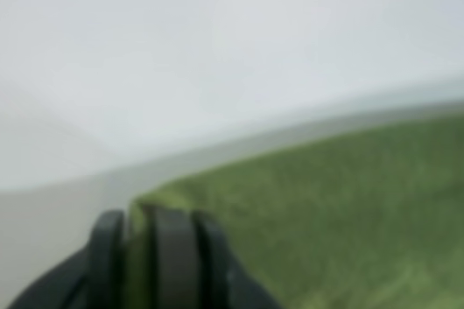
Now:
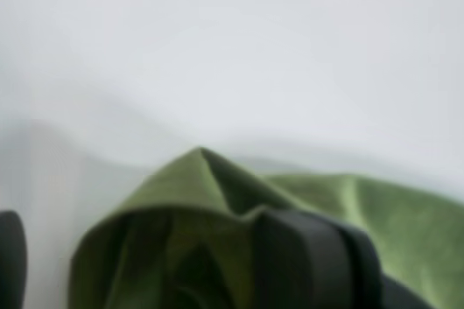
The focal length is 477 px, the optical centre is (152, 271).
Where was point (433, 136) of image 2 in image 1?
out of view
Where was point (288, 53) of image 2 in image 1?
out of view
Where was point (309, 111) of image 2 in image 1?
out of view
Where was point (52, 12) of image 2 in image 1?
out of view
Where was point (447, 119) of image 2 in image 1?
out of view
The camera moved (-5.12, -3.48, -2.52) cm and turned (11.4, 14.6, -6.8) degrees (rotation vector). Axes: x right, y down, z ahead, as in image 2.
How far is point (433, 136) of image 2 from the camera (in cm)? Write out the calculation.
Same point in image 1: out of view, so can't triangulate
Estimated depth ~ 16.4 cm
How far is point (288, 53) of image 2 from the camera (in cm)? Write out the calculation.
Same point in image 1: out of view, so can't triangulate
Estimated depth ~ 14.5 cm
